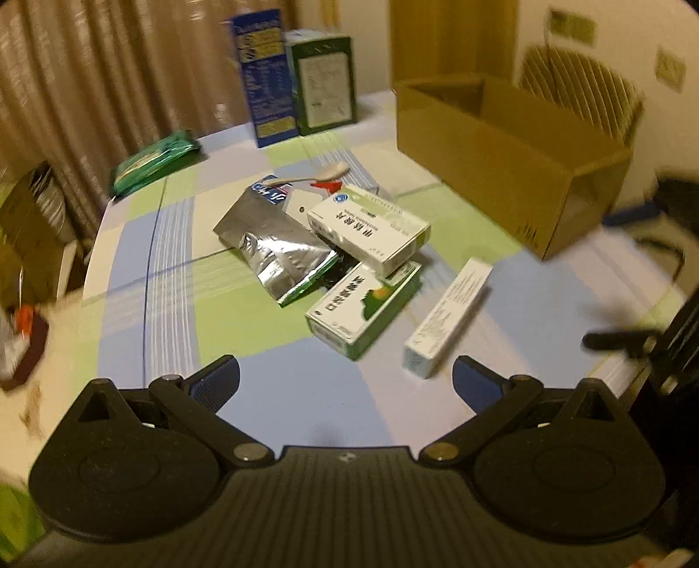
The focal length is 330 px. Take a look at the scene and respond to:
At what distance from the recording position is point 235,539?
0.04m

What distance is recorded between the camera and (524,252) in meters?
0.38

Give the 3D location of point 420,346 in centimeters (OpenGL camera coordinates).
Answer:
(5.8, -5.4, -25.9)

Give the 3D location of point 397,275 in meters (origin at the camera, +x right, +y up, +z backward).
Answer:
(0.046, 0.004, -0.310)

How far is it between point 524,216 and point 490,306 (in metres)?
0.12

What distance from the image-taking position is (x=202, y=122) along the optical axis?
1.19 metres

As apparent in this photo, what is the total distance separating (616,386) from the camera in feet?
0.80

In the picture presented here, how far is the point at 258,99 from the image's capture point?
0.55 metres

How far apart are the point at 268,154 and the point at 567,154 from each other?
565mm

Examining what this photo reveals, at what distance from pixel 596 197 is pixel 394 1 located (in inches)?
29.19

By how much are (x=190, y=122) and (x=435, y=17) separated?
3.503 ft

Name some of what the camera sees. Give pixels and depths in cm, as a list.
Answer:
- chair [580,96]: 65.5 cm
- spoon [321,174]: 53.3 cm
- open cardboard box [510,153]: 33.0 cm
- long white box [447,317]: 27.4 cm
- silver foil pouch [275,245]: 36.8 cm
- checked tablecloth [175,271]: 41.3 cm

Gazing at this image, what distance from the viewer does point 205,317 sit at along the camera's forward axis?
1.172 ft

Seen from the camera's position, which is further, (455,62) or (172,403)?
(455,62)

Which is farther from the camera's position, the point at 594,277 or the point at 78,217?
the point at 78,217

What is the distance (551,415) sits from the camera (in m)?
0.08

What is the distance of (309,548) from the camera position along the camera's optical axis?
0.119 feet

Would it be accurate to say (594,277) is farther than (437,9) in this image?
No
